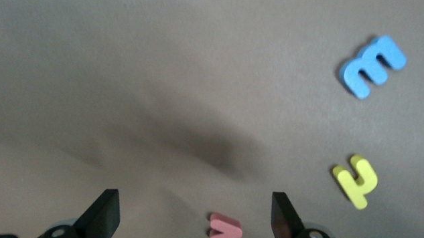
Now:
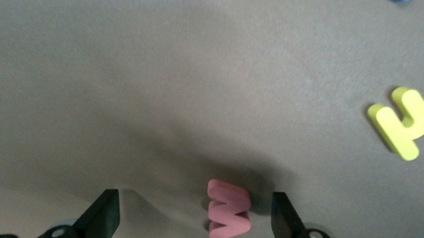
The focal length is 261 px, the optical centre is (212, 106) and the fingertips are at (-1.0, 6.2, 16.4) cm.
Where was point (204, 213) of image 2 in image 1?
out of view
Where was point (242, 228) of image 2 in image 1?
out of view
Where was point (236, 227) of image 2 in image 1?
out of view
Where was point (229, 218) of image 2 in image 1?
out of view
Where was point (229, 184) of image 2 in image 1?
[226, 218]
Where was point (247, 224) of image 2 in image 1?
out of view
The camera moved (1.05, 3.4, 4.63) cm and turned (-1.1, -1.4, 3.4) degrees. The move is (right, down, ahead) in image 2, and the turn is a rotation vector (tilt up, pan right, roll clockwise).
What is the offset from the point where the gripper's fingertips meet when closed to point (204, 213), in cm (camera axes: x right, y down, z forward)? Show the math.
Same point in image 1: out of view, so can't triangulate
Estimated depth ≈ 15.2 cm
Right of the camera = (x - centre x) * depth / focal length = (204 - 212) * 15.2 / 261 = -0.5 cm
Down from the camera = (y - centre y) * depth / focal length = (213 - 106) * 15.2 / 261 = 6.2 cm
Offset = (right, down, depth) - fingertips = (-0.5, 6.2, 15.2) - (-1.0, 6.2, 16.4) = (0.5, 0.0, -1.2) cm
Is that point where the fingertips would close? yes
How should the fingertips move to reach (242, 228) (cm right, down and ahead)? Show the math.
Same point in image 1: out of view, so can't triangulate
Estimated depth ≈ 14.6 cm
Right of the camera = (x - centre x) * depth / focal length = (242 - 212) * 14.6 / 261 = 1.7 cm
Down from the camera = (y - centre y) * depth / focal length = (228 - 106) * 14.6 / 261 = 6.8 cm
Offset = (right, down, depth) - fingertips = (1.7, 6.8, 14.6) - (-1.0, 6.2, 16.4) = (2.7, 0.6, -1.8) cm
Is that point where the fingertips would close? maybe
